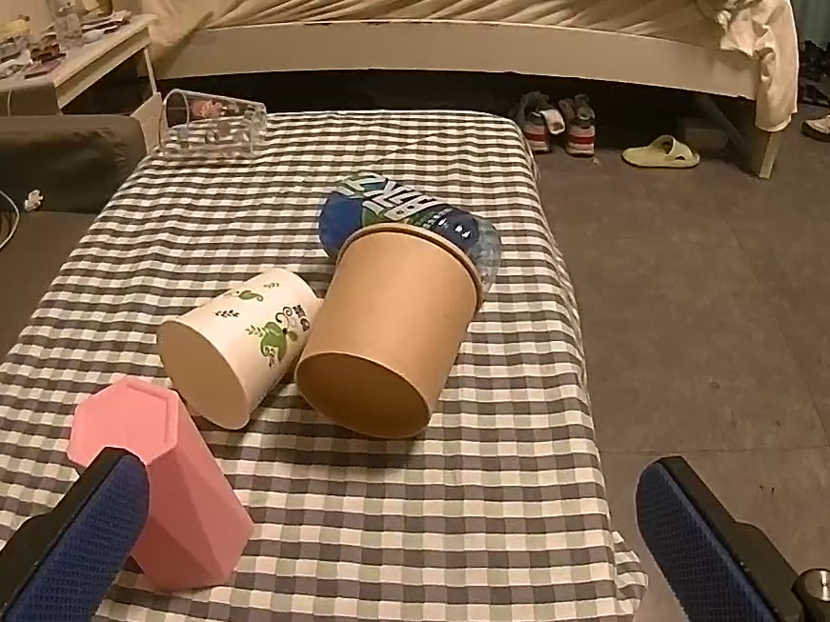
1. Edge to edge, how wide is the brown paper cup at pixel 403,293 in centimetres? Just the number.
7.4
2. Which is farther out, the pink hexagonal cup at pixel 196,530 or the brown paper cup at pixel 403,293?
brown paper cup
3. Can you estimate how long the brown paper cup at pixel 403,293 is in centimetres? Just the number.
11.4
